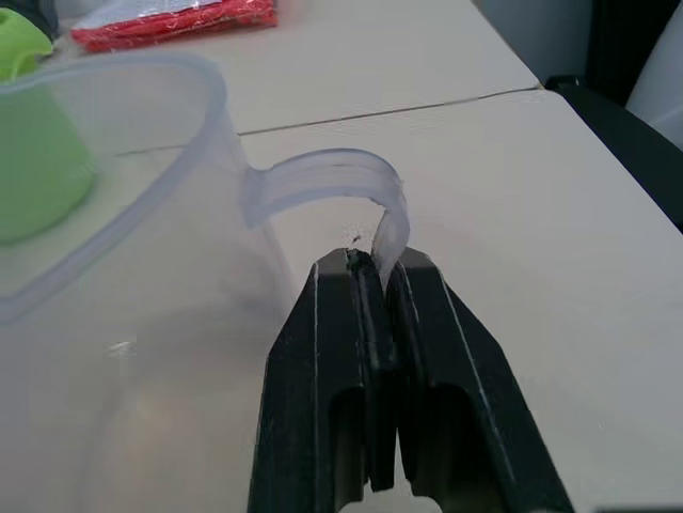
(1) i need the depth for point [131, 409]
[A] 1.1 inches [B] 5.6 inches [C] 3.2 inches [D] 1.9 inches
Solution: [B] 5.6 inches
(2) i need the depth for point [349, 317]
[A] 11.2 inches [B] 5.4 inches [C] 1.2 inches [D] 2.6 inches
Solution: [D] 2.6 inches
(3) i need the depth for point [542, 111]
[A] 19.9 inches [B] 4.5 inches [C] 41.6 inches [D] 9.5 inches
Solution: [D] 9.5 inches
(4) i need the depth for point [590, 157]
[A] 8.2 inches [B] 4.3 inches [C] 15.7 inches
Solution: [A] 8.2 inches
